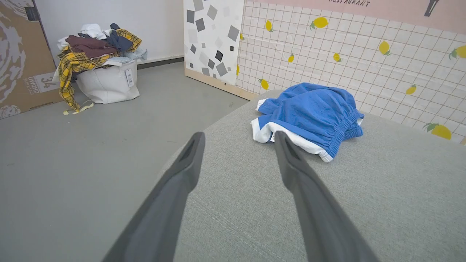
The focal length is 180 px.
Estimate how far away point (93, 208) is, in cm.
59.6
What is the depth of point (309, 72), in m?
0.99
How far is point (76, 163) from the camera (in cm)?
74.2
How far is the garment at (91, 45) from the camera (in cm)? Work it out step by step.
Physical span ≈ 10.3 cm
Endpoints: (89, 58), (93, 38)
Span in the image = √((93 − 89)² + (58 − 38)²) = 20 px
Distance from the camera = focal length × physical span / span in the image = 180 × 10.3 / 20 = 92.7 cm
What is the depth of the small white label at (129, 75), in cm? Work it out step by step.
Physical span ≈ 10.9 cm
Endpoints: (128, 69), (131, 86)
Span in the image = √((131 − 128)² + (86 − 69)²) = 17 px
Distance from the camera = focal length × physical span / span in the image = 180 × 10.9 / 17 = 115.4 cm
